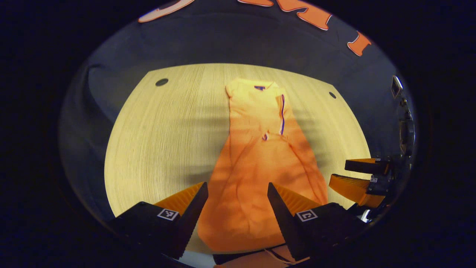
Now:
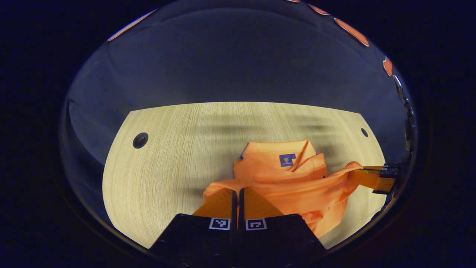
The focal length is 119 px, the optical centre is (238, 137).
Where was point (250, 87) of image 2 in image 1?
[239, 57]
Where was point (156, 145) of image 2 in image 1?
[178, 86]
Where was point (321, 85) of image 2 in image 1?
[291, 59]
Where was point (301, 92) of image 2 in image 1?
[275, 63]
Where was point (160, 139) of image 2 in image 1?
[181, 83]
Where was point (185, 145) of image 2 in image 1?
[198, 84]
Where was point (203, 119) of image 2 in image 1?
[209, 73]
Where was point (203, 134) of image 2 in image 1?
[209, 79]
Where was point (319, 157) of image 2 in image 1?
[279, 95]
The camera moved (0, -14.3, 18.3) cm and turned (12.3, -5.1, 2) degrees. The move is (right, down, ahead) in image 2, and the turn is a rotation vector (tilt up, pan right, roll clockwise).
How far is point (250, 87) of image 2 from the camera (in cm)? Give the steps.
Same point in image 1: (239, 57)
Lens distortion: too large to triangulate
Depth ≈ 32.3 cm
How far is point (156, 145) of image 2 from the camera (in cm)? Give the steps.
Same point in image 1: (178, 86)
Lens distortion: too large to triangulate
Depth ≈ 22.6 cm
